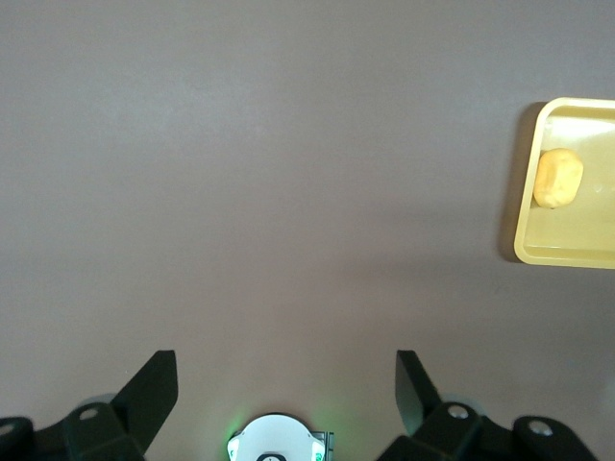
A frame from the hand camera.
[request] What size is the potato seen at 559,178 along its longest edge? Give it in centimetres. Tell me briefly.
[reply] Lengthwise, the potato seen at 559,178 comes in at around 9.5 centimetres.
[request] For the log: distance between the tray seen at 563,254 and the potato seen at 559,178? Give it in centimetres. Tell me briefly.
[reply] Between the tray seen at 563,254 and the potato seen at 559,178, the distance is 14.0 centimetres.
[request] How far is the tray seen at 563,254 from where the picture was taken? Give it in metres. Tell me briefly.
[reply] The range from the camera to the tray seen at 563,254 is 0.623 metres.
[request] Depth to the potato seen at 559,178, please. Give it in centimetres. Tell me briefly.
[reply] Measured from the camera, the potato seen at 559,178 is 56.8 centimetres away.
